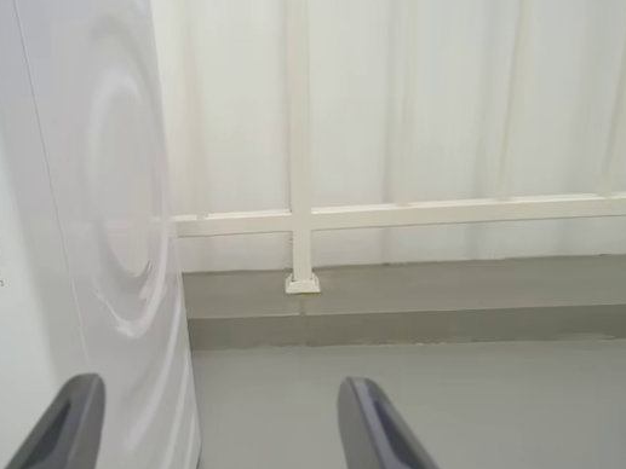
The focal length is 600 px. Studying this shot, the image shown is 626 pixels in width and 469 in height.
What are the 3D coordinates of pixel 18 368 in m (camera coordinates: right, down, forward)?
(-0.180, 0.080, 0.335)

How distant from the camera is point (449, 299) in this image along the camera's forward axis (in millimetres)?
1255

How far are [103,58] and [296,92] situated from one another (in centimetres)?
74.5

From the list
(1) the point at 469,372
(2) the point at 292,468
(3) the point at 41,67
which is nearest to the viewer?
(3) the point at 41,67

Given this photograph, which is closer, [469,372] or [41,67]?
[41,67]

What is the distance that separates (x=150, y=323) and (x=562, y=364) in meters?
0.83

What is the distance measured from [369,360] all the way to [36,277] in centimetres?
89.3

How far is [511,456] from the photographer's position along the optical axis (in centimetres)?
87.8

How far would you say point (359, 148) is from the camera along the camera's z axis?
129.9 cm

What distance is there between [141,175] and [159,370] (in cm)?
20.8

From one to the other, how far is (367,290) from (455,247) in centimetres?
26.9

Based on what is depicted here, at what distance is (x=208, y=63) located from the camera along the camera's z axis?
1239mm

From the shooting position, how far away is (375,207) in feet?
4.20

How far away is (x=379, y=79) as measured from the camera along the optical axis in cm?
126.6

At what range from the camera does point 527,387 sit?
1.06m

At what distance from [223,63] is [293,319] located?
0.53 m

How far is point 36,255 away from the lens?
32.7 centimetres

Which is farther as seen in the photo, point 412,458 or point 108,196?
point 108,196

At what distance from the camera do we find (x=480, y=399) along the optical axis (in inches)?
40.38

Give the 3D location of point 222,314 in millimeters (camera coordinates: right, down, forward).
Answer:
(-186, 162, 1203)

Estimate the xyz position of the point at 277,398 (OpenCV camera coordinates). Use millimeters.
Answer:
(-61, 288, 1031)

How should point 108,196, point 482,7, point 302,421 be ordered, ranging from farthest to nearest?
point 482,7
point 302,421
point 108,196

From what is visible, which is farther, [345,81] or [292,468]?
[345,81]
